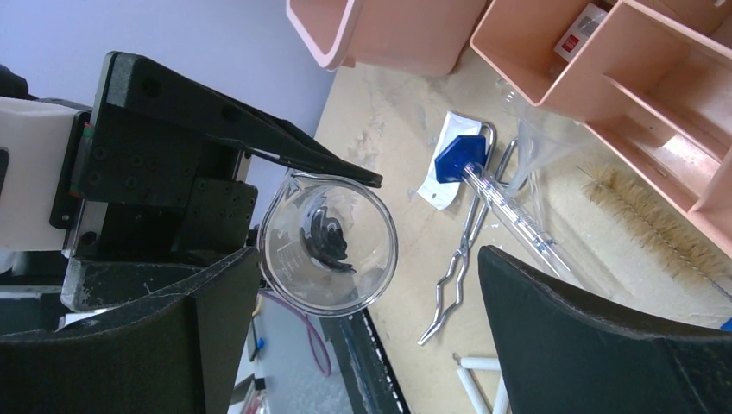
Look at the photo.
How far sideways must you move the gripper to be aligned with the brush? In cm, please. 18.9 cm right.
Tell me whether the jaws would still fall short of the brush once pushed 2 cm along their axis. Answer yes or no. Yes.
